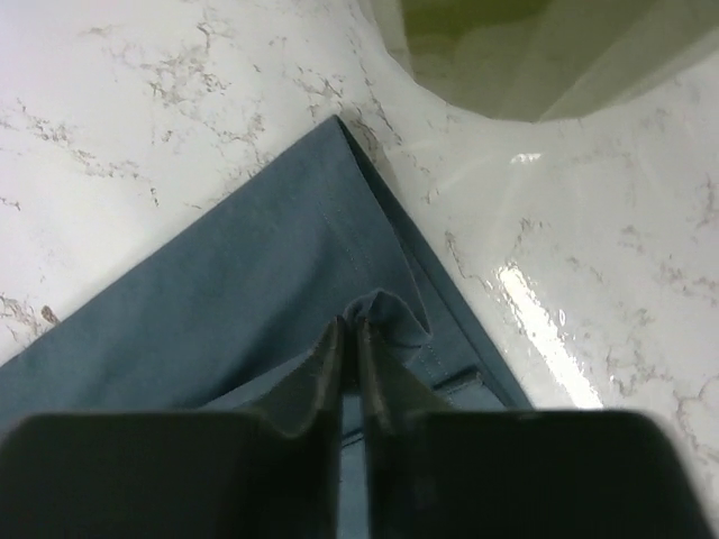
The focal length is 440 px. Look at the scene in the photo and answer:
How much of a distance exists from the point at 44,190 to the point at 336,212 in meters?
0.16

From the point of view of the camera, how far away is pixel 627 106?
16.9cm

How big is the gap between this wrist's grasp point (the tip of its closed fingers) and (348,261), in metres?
0.05

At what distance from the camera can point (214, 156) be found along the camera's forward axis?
0.21 m

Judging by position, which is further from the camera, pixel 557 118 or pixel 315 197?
pixel 315 197

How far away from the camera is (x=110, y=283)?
0.23 m

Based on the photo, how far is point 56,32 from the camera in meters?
0.22

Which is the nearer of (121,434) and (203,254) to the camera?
(121,434)

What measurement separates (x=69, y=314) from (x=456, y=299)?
203 millimetres

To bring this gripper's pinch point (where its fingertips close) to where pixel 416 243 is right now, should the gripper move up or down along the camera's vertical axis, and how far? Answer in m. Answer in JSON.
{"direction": "up", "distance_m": 0.033}

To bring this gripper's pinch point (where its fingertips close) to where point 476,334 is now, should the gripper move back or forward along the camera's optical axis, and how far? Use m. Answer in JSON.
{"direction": "forward", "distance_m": 0.037}

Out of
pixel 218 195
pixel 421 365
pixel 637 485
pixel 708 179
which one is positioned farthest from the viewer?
pixel 218 195

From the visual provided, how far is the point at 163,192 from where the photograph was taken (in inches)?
8.50

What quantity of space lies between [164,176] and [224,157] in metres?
0.03

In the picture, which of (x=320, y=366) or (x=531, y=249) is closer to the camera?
(x=320, y=366)

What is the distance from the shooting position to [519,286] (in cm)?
18.3

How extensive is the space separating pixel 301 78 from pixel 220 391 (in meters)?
0.15

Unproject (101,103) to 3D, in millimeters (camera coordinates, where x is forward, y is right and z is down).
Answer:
(220, -129, -84)

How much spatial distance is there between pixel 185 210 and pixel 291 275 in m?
0.06

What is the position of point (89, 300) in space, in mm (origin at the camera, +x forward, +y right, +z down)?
(230, -142, 16)

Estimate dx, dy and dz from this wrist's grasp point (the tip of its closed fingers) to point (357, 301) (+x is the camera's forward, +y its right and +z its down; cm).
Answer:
(3.8, 0.2, -0.8)

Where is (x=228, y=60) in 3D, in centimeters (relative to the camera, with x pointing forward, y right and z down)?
(20.3, -6.0, -9.8)

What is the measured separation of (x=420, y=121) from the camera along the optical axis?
0.612 ft

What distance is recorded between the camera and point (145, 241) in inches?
8.67

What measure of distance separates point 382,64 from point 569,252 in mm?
111

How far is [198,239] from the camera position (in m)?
0.21

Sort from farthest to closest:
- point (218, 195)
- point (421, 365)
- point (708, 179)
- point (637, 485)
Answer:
point (218, 195), point (708, 179), point (421, 365), point (637, 485)
